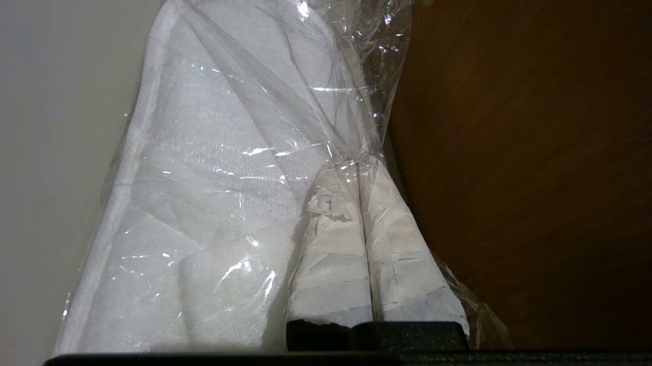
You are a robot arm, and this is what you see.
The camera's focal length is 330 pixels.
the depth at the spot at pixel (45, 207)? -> 13.0 centimetres
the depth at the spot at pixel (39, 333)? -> 11.3 centimetres
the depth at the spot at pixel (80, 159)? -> 14.6 centimetres
